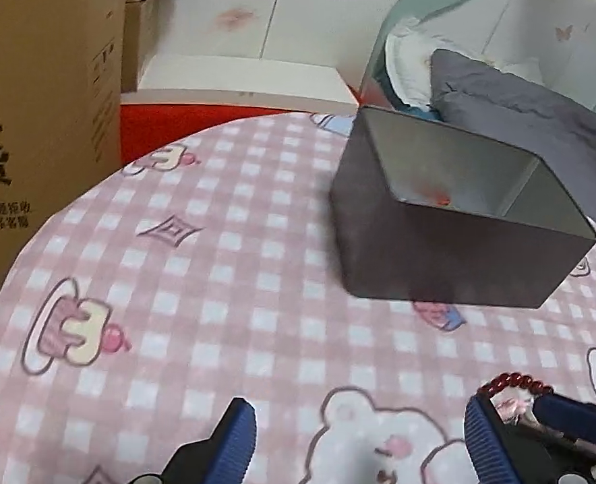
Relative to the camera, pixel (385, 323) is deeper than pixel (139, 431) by 64 millimeters.
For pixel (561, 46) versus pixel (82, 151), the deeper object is pixel (561, 46).
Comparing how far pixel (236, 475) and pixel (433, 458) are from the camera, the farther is pixel (433, 458).
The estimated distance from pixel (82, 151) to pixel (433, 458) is 764 millimeters.
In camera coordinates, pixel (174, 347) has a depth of 174 millimeters.
